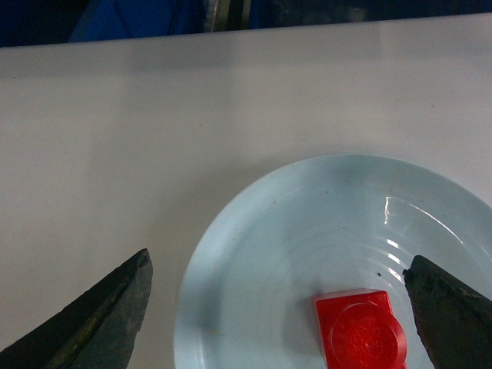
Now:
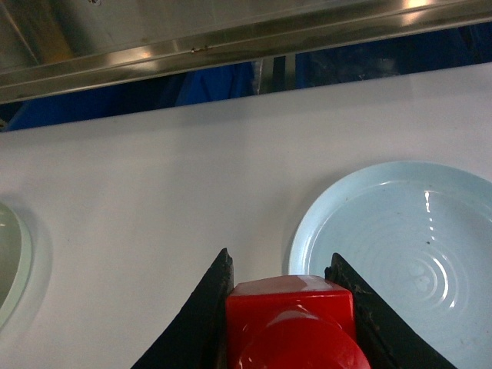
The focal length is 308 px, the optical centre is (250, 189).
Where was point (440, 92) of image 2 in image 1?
[417, 52]
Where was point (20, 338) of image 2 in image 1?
out of view
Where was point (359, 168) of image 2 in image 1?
[297, 156]
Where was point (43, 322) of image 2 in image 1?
out of view
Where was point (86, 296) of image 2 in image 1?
out of view
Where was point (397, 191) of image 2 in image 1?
[344, 195]
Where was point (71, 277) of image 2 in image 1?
out of view
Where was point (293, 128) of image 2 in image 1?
[213, 89]
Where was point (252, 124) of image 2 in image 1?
[157, 78]
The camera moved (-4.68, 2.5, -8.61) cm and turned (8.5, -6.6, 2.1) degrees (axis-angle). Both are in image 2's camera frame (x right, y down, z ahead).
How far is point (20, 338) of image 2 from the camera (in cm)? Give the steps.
Same point in image 1: out of view, so can't triangulate
Estimated depth ≈ 28.4 cm
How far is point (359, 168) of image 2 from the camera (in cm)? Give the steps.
Same point in image 1: (297, 156)
Lens distortion: small
Corrected for the turn = (297, 156) rotated by (-8.5, 6.6, -2.1) degrees = (333, 199)
Shift in y = 199 - 168 = 31 px
Pixels from centre = 199 - 189 = 10 px
Depth = (focal length · move down - pixels from centre · move ahead) / shift = (308 · 2.5 - 10 · (-8.61)) / 31 = (770 - (-86.1)) / 31 = 856.1 / 31 = 27.6 cm
